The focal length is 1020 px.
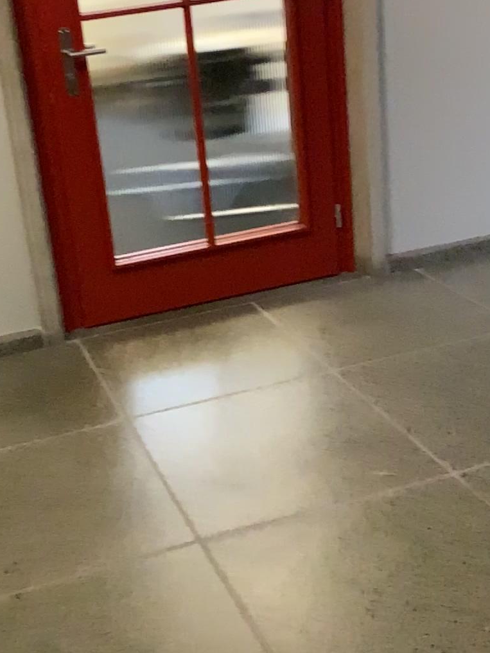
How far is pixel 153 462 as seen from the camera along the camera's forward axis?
2.81m

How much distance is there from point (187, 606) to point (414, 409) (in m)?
1.03

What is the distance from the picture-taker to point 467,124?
3.99 meters

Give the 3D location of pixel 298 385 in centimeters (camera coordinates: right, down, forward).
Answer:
(16, 18, 316)

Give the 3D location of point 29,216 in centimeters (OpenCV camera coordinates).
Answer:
(-74, -38, 345)

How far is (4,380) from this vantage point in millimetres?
3377

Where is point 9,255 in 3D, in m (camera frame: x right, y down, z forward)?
(-0.82, -0.25, 3.50)

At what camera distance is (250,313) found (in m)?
3.74

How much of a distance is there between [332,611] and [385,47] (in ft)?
7.49

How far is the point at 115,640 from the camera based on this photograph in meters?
2.12

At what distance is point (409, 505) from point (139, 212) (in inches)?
64.4

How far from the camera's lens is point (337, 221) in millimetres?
3966

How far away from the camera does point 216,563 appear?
2356mm

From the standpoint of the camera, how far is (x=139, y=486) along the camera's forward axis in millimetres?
2696

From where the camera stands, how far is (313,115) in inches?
150

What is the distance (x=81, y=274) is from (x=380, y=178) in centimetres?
120
